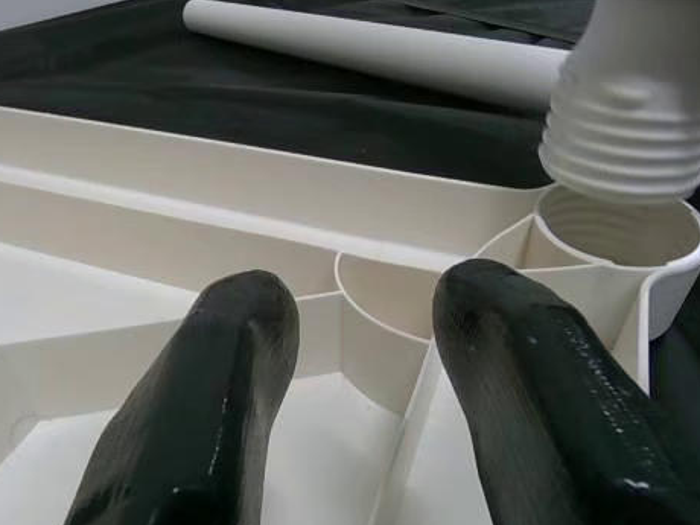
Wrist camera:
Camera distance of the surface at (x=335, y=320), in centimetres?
Close to 19 cm.
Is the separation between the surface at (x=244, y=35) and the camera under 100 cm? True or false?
true
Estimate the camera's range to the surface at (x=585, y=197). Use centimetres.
About 21 cm.
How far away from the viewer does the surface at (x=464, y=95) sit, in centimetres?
It's about 35 cm away.
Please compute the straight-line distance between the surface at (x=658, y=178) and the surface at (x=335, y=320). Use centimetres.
It's about 10 cm.
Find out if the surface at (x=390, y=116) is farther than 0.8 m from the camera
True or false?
false
